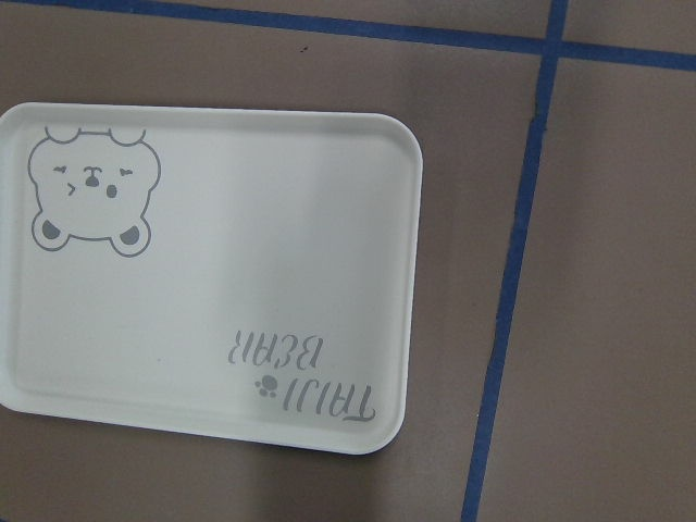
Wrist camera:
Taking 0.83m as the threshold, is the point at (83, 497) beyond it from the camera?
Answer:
no
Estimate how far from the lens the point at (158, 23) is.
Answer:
0.352m
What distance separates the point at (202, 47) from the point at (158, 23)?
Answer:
0.038m
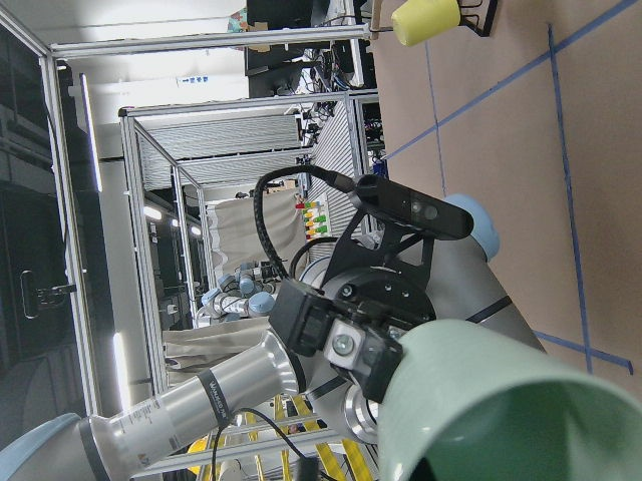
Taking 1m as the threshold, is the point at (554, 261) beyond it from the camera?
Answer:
no
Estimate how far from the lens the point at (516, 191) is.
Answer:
0.737m
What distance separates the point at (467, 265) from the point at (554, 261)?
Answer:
0.314m
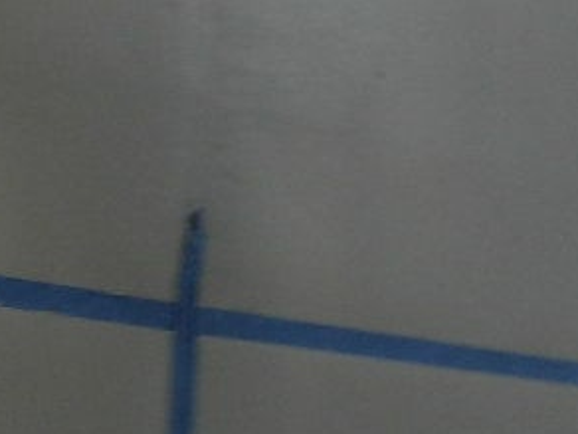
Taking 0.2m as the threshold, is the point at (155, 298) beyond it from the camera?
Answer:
yes
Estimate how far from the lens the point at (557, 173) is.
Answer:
0.415m
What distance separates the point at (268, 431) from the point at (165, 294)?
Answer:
0.061m
